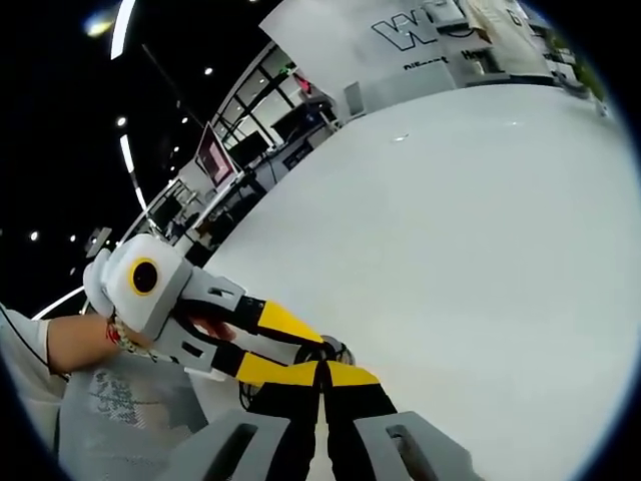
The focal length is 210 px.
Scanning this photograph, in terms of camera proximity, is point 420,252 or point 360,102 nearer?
point 420,252

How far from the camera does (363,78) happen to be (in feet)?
4.72

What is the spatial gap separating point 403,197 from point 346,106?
7.732ft

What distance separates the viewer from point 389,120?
0.57 metres

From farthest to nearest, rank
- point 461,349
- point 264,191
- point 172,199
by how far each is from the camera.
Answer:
point 172,199
point 264,191
point 461,349

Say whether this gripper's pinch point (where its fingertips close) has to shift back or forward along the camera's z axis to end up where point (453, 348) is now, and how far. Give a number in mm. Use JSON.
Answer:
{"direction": "back", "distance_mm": 21}

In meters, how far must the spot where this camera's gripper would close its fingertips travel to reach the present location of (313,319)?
0.07

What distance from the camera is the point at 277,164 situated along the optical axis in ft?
6.47

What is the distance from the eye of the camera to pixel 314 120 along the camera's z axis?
2146mm

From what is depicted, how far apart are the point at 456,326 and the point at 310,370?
0.10 meters

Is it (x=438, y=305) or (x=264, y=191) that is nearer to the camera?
(x=438, y=305)

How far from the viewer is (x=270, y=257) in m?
0.33

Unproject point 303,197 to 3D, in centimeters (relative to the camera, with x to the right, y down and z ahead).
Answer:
(-3.9, -12.8, 43.8)

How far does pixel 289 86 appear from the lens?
2601 millimetres

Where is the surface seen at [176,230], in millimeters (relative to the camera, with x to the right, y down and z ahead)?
(-2657, -499, 3199)

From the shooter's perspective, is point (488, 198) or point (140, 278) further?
point (488, 198)

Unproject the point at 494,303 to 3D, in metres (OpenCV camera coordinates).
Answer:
(0.114, 0.030, 0.104)

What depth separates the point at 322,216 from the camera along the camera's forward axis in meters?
0.33

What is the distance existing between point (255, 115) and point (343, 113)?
2.27 m

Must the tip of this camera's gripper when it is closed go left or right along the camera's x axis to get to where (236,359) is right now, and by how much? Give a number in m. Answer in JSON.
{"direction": "left", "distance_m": 0.062}

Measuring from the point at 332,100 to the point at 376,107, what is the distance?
64.1 centimetres

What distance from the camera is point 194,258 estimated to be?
10.910 ft

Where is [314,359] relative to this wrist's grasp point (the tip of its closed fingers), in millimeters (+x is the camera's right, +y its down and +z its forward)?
(-9, 9, 12)

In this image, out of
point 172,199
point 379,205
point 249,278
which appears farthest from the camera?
point 172,199

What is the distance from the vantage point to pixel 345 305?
18.1 cm

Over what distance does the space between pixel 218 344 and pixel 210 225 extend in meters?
3.94

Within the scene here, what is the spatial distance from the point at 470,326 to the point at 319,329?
0.12 meters
